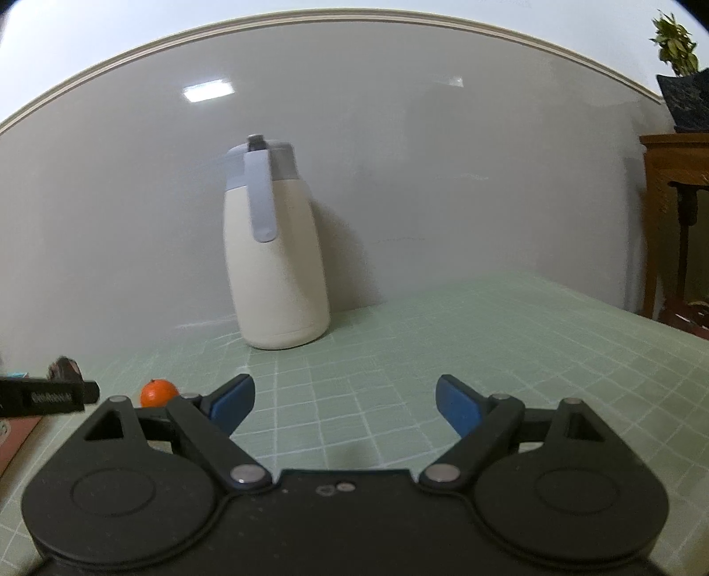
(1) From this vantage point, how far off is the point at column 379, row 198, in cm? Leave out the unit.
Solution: 50.6
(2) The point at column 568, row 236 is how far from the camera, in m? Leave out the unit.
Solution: 0.579
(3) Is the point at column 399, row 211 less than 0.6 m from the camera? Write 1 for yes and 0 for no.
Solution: 1
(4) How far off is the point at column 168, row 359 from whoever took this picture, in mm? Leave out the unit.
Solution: 408
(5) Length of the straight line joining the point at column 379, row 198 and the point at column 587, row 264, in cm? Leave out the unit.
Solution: 51.6
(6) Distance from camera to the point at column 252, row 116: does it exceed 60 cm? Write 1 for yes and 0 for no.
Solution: 0
